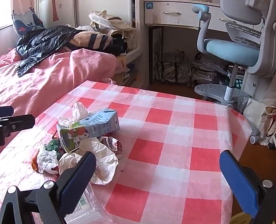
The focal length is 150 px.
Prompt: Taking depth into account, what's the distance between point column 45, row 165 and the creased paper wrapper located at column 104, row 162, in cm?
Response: roughly 11.2cm

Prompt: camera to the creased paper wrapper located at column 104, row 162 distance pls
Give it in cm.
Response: roughly 22.0cm

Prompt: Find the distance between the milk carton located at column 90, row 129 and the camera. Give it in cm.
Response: roughly 25.4cm

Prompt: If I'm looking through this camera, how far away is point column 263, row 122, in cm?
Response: roughly 63.9cm

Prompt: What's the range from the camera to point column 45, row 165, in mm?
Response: roughly 217mm

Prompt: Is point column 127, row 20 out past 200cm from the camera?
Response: no

